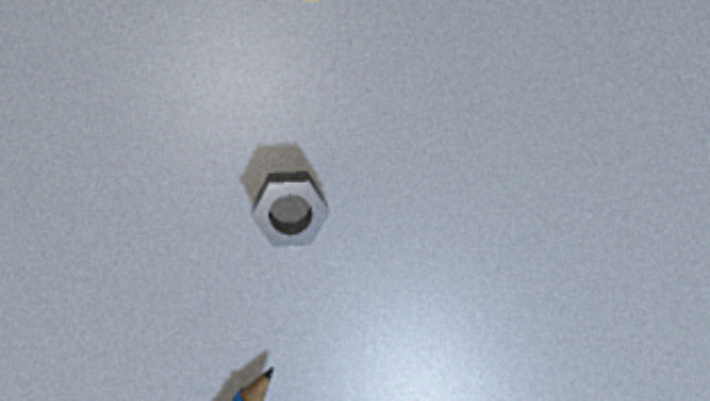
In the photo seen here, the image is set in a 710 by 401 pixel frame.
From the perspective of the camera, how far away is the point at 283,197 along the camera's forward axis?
32.0cm

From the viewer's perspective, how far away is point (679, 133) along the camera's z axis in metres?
0.330

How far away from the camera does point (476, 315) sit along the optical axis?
0.347 metres

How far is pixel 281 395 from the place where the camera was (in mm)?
350

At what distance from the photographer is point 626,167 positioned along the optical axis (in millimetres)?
332
